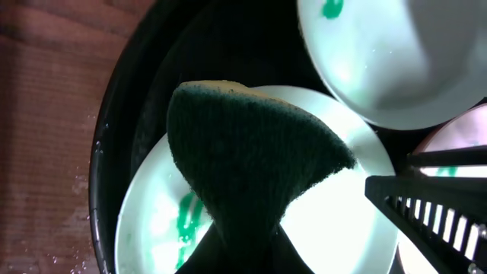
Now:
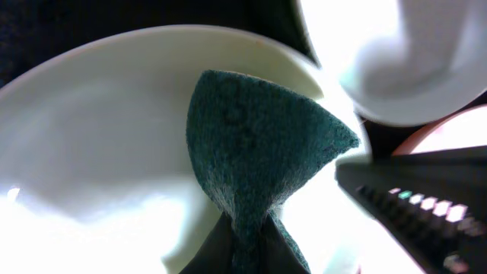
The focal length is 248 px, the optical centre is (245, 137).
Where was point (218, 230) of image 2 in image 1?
on the gripper
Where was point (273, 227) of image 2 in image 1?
on the gripper
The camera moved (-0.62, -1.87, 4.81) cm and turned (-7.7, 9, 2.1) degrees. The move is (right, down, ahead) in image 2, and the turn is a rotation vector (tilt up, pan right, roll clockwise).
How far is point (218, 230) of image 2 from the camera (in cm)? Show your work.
Match in image 1: it moves with the camera, so can't triangulate
Estimated depth ≈ 7.4 cm
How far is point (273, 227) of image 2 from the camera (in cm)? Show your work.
Match in image 1: it moves with the camera, so can't triangulate
Estimated depth ≈ 7.8 cm
